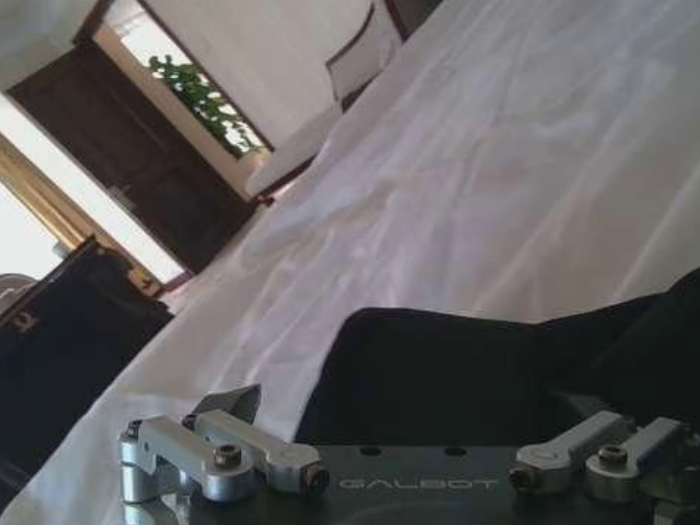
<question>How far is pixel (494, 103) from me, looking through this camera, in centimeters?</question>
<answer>Around 52.9 centimeters.</answer>
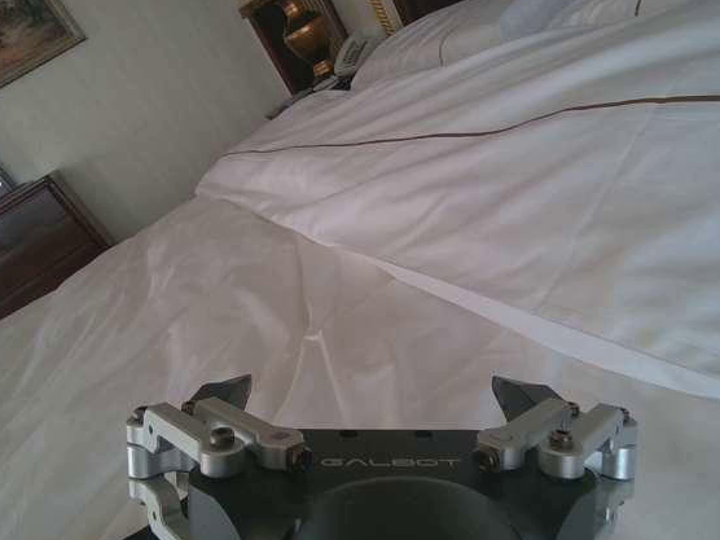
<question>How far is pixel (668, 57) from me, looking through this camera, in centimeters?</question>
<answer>Around 41.0 centimeters.</answer>
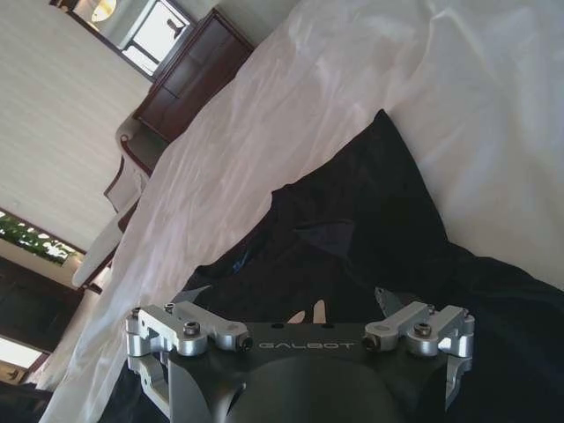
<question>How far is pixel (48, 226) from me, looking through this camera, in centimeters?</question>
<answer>Around 402.0 centimeters.</answer>
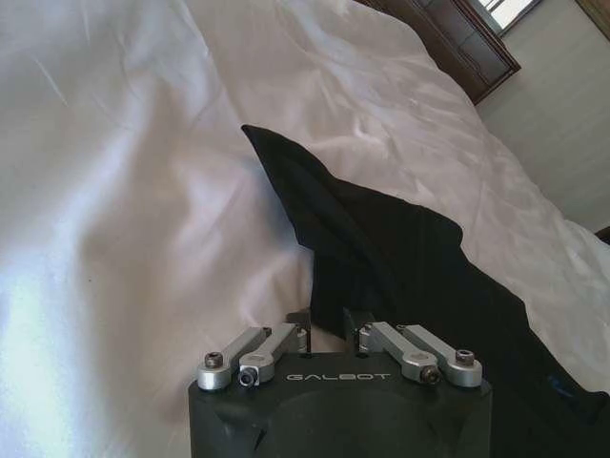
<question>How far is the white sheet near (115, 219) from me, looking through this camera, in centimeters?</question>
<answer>Around 16.3 centimeters.</answer>
